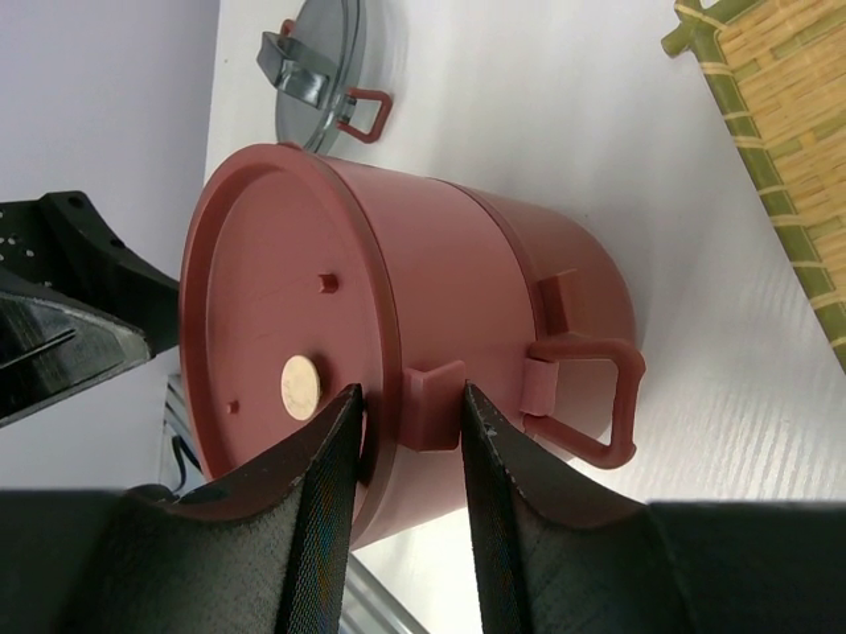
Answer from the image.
Left or right: which way must the jaws travel to line up with the lid seen at (309, 60)?
A: left
B: right
-> A
What direction, left or right, puts the gripper in line with the red side handle seen at (569, 346)?
A: left
B: right
-> B
In gripper-forward terms, how far away is the lid seen at (309, 60) from the tips?
A: 503 mm
B: 743 mm
C: 231 mm
D: 341 mm
-> D
